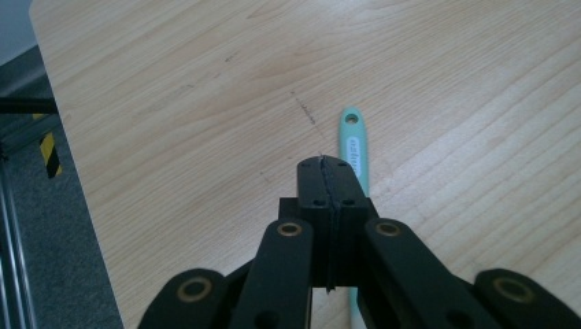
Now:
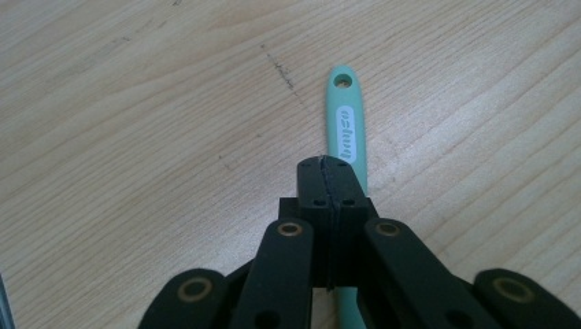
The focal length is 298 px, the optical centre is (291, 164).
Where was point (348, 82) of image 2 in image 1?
[355, 120]
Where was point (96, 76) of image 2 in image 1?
[169, 113]
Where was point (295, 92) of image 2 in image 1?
[316, 126]
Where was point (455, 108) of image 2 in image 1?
[434, 139]
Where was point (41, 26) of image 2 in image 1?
[128, 77]
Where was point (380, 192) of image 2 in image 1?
[378, 199]
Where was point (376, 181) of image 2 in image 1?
[375, 191]
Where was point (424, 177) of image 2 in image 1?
[411, 188]
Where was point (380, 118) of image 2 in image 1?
[379, 145]
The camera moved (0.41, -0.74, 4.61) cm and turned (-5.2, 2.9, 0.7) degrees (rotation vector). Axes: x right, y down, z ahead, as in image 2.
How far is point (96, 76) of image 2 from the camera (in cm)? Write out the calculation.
Match in image 1: (169, 113)
Lens distortion: small
Without the rotation = (169, 113) rotated by (5.2, -2.9, -0.7) degrees = (147, 85)
Shift in x = 147 − 96 = 51 px
Pixels from centre = 147 − 291 = -144 px
Depth = (focal length × move right − pixels from centre × move ahead) / shift = (298 × 0.41 − (-144) × 4.61) / 51 = (122.18 − (-663.84)) / 51 = 786.02 / 51 = 15.4 cm
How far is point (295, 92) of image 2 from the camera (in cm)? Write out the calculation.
Match in image 1: (316, 126)
Lens distortion: small
Without the rotation = (316, 126) rotated by (5.2, -2.9, -0.7) degrees = (300, 98)
Shift in y = 98 − 92 = 6 px, too small to triangulate
Estimated depth ≈ 13.3 cm
